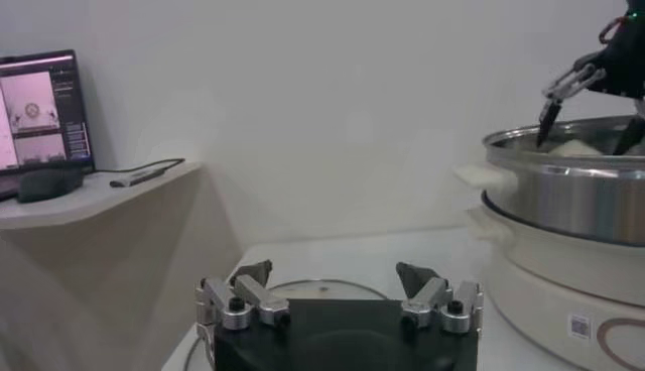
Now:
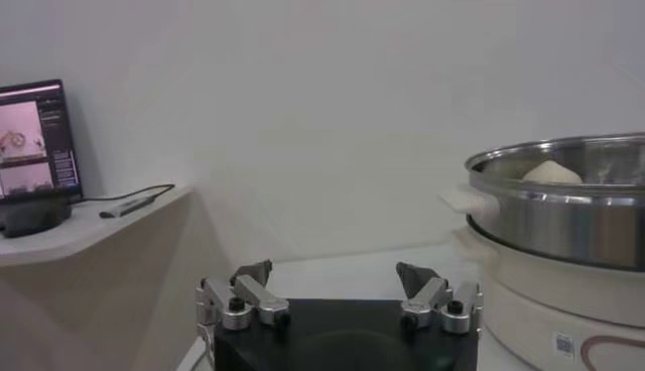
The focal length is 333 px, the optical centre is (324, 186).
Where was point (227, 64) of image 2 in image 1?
[240, 37]
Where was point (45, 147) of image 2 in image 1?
[58, 119]
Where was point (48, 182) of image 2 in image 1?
[61, 154]
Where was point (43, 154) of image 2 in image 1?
[57, 125]
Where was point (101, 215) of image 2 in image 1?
[111, 184]
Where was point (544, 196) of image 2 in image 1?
[567, 170]
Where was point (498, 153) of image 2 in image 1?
[518, 133]
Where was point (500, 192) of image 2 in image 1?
[519, 167]
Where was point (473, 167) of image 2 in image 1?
[491, 144]
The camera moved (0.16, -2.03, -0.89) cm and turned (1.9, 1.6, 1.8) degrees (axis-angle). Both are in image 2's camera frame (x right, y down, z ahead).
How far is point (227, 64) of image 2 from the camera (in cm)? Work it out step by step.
Same point in image 1: (240, 37)
Lens distortion: small
Corrected for the turn = (240, 37) rotated by (-1.9, -1.6, -1.8) degrees = (227, 52)
Parallax in y = 52 - 64 = -12 px
Pixels from centre = 52 - 186 = -134 px
Depth = (focal length * move down - pixels from centre * move ahead) / parallax = (333 * (-2.03) - (-134) * (-0.89)) / (-12) = (-675.99 - 119.26) / (-12) = -795.25 / (-12) = 66.3 cm
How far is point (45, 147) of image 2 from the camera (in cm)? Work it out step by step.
Same point in image 1: (58, 119)
Lens distortion: small
Corrected for the turn = (58, 119) rotated by (-1.9, -1.6, -1.8) degrees = (42, 138)
Parallax in y = 138 - 147 = -9 px, too small to triangulate
Depth: about 70.0 cm
